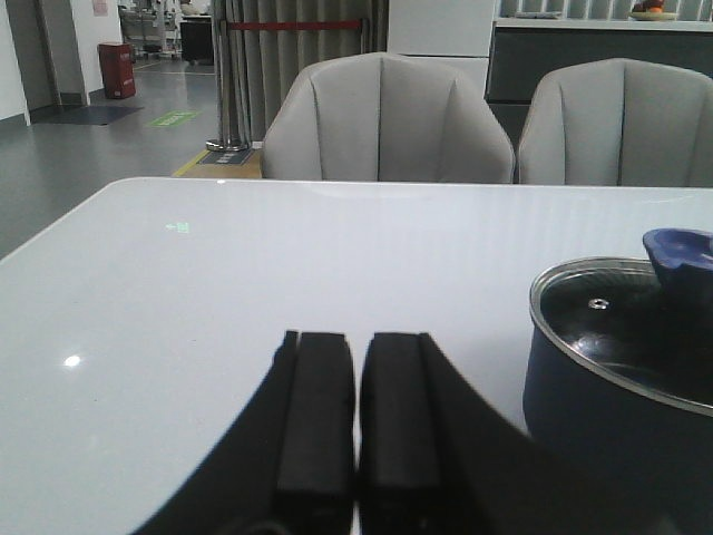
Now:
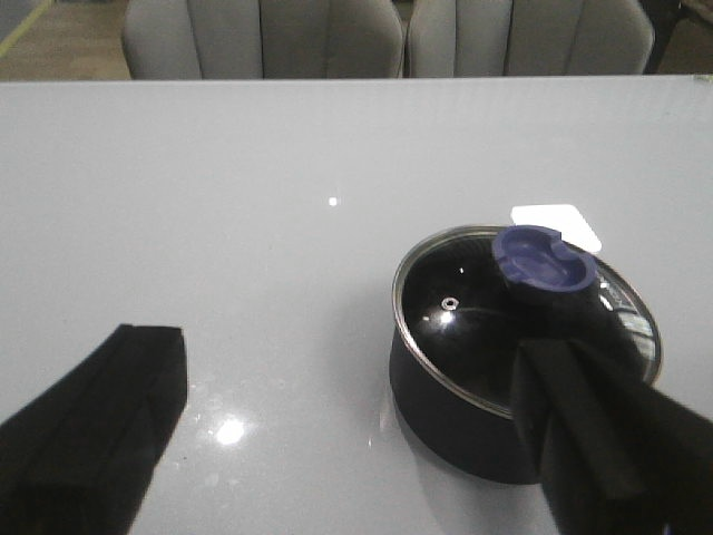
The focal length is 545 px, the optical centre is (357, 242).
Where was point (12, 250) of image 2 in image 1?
[153, 286]
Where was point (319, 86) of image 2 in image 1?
[433, 186]
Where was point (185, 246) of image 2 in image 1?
[306, 293]
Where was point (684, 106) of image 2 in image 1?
out of view
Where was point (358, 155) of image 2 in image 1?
[474, 235]
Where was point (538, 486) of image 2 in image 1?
out of view
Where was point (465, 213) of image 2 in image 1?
hidden
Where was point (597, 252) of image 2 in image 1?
out of view
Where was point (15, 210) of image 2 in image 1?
[159, 259]
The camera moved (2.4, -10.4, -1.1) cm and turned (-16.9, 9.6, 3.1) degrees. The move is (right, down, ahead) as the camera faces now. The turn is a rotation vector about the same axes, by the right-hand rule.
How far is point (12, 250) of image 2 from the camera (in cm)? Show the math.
In image 1: (153, 286)
Lens distortion: small
Corrected for the turn = (153, 286) rotated by (16.9, -9.6, -3.1) degrees = (34, 135)
Shift in y = 135 − 250 = -115 px
Pixels from centre = 135 − 242 = -107 px
Depth = (focal length × move down − pixels from centre × move ahead) ÷ shift = (545 × (-10.4) − (-107) × (-1.1)) ÷ (-115) = (-5668 − 117.7) ÷ (-115) = -5785.7 ÷ (-115) = 50.3 cm
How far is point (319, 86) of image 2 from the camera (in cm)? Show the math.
In image 1: (433, 186)
Lens distortion: small
Corrected for the turn = (433, 186) rotated by (16.9, -9.6, -3.1) degrees = (335, 12)
Shift in y = 12 − 86 = -74 px
Pixels from centre = 12 − 242 = -230 px
Depth = (focal length × move down − pixels from centre × move ahead) ÷ shift = (545 × (-10.4) − (-230) × (-1.1)) ÷ (-74) = (-5668 − 253) ÷ (-74) = -5921 ÷ (-74) = 80.0 cm
